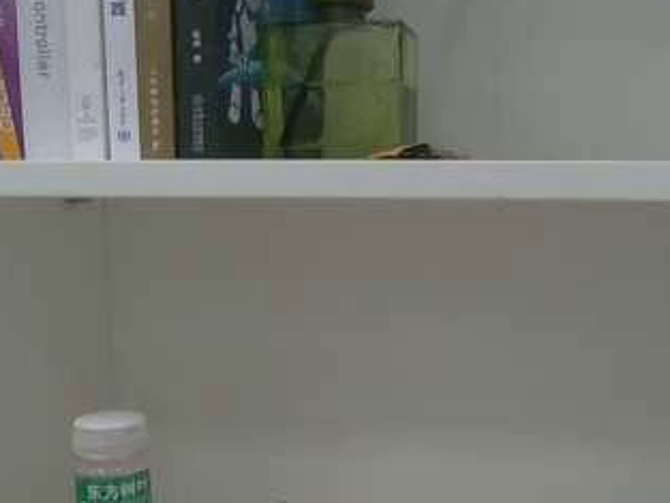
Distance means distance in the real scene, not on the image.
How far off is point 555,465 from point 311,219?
0.27 meters

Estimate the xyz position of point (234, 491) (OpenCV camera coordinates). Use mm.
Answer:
(-82, 198, 694)

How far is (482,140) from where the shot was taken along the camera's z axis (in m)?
0.64

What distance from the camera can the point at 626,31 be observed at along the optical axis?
0.61 metres

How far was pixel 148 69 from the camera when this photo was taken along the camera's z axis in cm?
49.0

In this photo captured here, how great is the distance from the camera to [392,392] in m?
0.66

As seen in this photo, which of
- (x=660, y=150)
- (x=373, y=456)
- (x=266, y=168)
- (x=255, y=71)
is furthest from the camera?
(x=373, y=456)

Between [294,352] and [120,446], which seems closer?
[120,446]

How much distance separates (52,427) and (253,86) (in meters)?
0.29

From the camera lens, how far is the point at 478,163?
401 mm

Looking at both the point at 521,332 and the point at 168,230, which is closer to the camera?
the point at 521,332

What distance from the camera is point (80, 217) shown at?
664 mm

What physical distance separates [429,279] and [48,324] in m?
0.28

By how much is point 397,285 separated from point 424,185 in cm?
25.7

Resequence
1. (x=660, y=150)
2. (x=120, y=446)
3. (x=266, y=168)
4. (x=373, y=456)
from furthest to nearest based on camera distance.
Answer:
(x=373, y=456) → (x=660, y=150) → (x=120, y=446) → (x=266, y=168)

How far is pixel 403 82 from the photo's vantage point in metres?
0.52

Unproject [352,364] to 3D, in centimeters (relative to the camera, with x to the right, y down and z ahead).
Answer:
(1.4, 9.0, 66.8)

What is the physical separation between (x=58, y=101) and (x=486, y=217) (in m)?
0.31

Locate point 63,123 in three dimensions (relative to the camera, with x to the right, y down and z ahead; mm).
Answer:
(-152, -72, 508)

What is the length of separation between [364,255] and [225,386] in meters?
0.16

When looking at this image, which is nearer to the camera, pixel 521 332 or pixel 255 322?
pixel 521 332

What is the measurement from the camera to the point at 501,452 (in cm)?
64.5

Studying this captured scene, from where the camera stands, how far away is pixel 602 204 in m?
0.62
